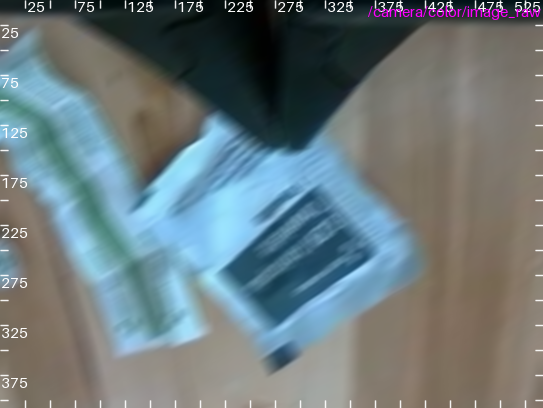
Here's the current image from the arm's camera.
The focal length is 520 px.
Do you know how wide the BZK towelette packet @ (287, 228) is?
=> about 5.6cm
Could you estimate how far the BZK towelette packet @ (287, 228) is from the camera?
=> about 12.2cm
